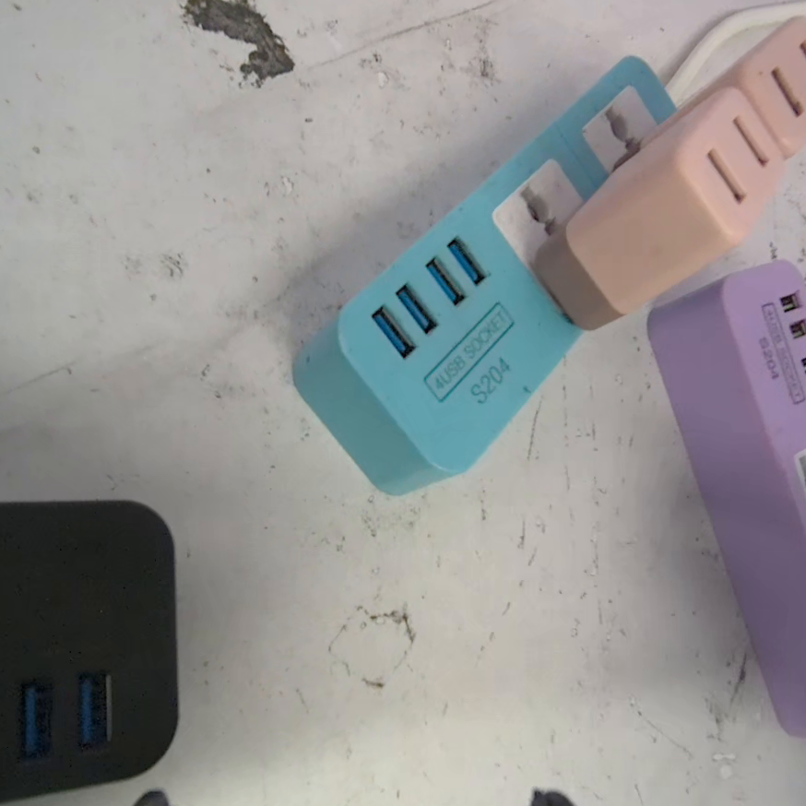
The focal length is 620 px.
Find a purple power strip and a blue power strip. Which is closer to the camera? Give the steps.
Purple power strip: pixel (760, 405), depth ≈ 20.7 cm
Blue power strip: pixel (446, 343), depth ≈ 15.8 cm
Depths: 15.8 < 20.7
Closer: blue power strip
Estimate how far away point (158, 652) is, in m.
0.12
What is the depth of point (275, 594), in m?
0.16
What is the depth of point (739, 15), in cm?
29.0
